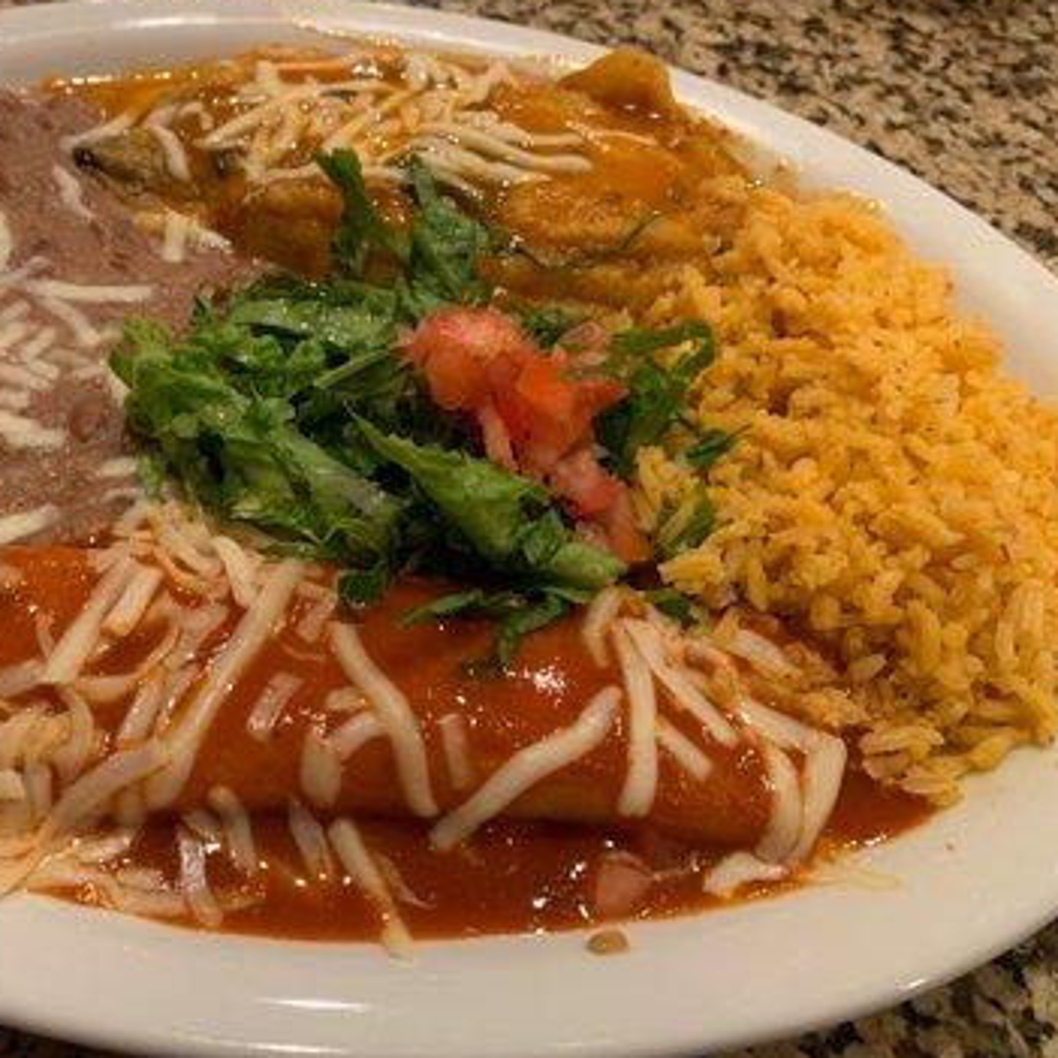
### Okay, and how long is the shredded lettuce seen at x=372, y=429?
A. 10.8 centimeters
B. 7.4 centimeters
A

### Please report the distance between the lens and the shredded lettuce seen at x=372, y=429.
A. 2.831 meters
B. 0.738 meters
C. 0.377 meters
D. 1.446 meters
C

